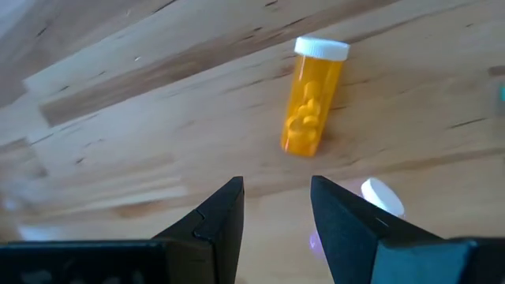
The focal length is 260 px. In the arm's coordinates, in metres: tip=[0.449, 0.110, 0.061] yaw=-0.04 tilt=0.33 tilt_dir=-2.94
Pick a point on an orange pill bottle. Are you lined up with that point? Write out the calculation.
Orange pill bottle: at (310, 106)
Where the gripper would land: (302, 140)
Error right in the picture ≈ 0.003 m
Error up in the picture ≈ 0.021 m
Picture right, in the arm's axes = (cos(yaw), sin(yaw)) = (cos(-0.04), sin(-0.04)) = (0.999, -0.040)
Picture up, in the arm's axes = (-sin(yaw), cos(yaw)) = (0.040, 0.999)
Move = error right × picture right + error up × picture up = 0.003 × (0.999, -0.040) + 0.021 × (0.040, 0.999) = (0.004, 0.021) m
New position = tip + move = (0.449, 0.110) + (0.004, 0.021) = (0.453, 0.131) m
Length of the move = √(0.004² + 0.021²) = 0.021 m
Lined up (within 0.02 m)? 0.021 ≥ 0.02, so no
